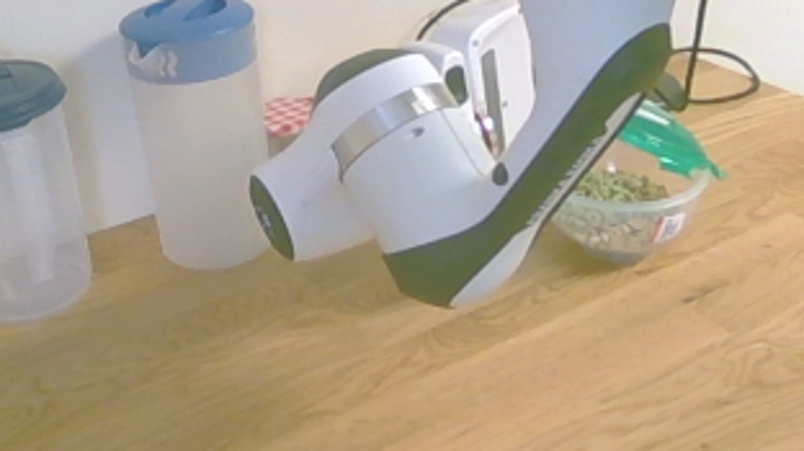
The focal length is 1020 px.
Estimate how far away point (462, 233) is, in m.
0.626
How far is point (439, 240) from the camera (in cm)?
63.4
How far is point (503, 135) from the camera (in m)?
0.835
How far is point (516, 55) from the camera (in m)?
0.825
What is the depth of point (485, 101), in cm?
81.9
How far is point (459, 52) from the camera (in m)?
0.785
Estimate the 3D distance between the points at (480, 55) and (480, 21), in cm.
2.6
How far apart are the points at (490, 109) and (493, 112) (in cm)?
0.3
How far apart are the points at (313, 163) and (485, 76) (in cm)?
19.1
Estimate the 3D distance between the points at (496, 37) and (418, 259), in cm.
23.6
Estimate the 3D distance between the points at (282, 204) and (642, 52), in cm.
28.4
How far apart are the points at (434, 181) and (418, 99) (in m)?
0.057
